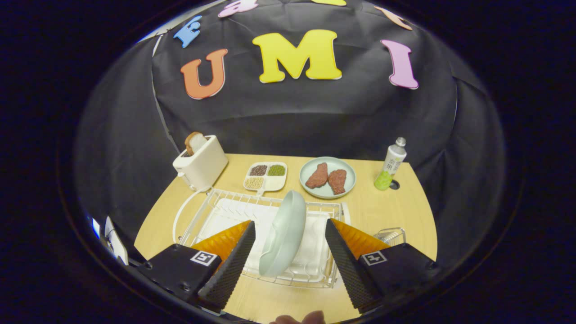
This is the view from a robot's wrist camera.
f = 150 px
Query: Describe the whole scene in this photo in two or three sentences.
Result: A fisheye view shows a light wooden table with a white toaster, a divided dish, a plate with two brown meat-like pieces, a bottle and a wire dish rack. Two dark gripper fingers with orange parts reach in from the bottom, near a pale green dish at the rack. Behind the table hangs a black cloth with colorful letters on it.
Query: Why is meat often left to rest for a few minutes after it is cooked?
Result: So it keeps more of its juices
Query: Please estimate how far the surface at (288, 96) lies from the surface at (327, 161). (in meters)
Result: about 0.366 meters
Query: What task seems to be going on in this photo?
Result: Handling a dish at a rack
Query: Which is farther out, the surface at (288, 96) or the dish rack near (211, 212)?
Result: the surface at (288, 96)
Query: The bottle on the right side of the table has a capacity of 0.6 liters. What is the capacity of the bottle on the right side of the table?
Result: The bottle has a capacity of 0.6 liters.
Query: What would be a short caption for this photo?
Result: Robot gripper at a tabletop dish rack
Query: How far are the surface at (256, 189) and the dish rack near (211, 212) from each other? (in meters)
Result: about 0.189 meters
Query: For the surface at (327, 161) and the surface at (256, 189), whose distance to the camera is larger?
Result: the surface at (327, 161)
